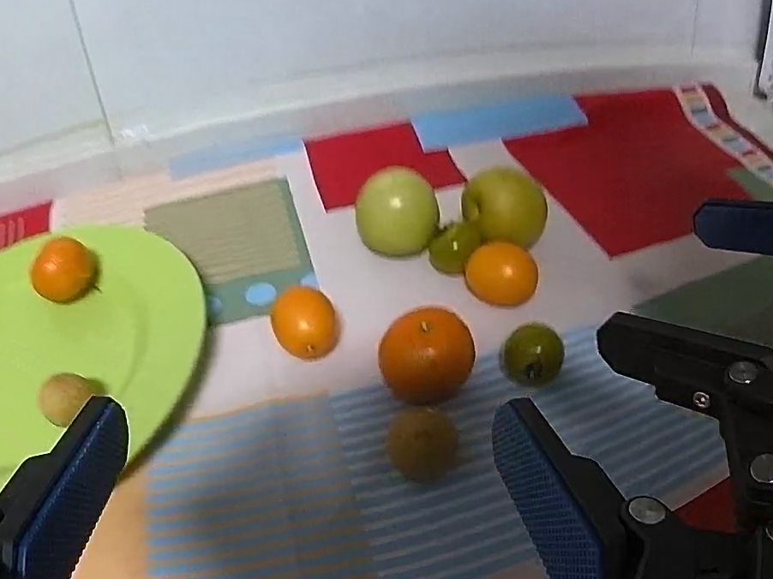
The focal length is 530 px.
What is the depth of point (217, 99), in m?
0.392
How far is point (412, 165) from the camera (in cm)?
37.2
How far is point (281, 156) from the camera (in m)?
0.392
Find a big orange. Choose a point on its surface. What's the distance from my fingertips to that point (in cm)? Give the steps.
Where the fingertips would meet: pixel (308, 398), depth ≈ 13.1 cm
Big orange: pixel (427, 354), depth ≈ 20.7 cm
Ahead = object depth - fingertip depth = 20.7 - 13.1 = 7.6 cm
Right of the fingertips ≈ 4.8 cm
Down from the fingertips ≈ 0.3 cm
Straight-line distance = √(ahead² + right² + down²) = √(7.6² + 4.8² + 0.3²) = 9.0 cm
